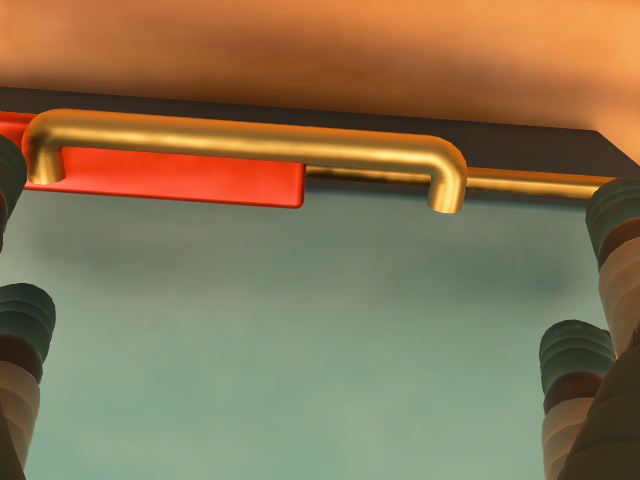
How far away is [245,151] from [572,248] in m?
0.089

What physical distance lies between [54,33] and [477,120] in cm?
14.0

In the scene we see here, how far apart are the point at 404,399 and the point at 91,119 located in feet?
0.395

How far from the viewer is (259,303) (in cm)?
15.9

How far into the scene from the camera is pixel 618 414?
5.9cm

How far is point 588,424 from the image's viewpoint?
62 mm

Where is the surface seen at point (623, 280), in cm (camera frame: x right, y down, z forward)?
(4.7, 0.6, 8.8)

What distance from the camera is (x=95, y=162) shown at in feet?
0.417

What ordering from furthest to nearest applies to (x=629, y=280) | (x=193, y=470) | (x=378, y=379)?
1. (x=193, y=470)
2. (x=378, y=379)
3. (x=629, y=280)

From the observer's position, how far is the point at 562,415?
0.361ft

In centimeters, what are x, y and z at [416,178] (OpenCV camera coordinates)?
(2.5, -1.6, 14.8)

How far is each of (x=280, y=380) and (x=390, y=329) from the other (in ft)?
0.125

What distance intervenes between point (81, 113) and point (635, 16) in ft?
0.533

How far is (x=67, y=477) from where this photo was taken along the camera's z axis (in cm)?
19.8

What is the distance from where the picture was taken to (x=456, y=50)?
0.591 ft

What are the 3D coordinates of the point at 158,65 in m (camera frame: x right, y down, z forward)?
(-0.052, -0.057, 0.184)

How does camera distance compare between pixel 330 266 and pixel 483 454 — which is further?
pixel 483 454

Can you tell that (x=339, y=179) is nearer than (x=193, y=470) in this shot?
Yes

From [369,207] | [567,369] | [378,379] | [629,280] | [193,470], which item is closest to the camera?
[629,280]

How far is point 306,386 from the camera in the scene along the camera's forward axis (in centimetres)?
17.5

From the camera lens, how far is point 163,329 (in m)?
0.164

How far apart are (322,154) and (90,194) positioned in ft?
0.183
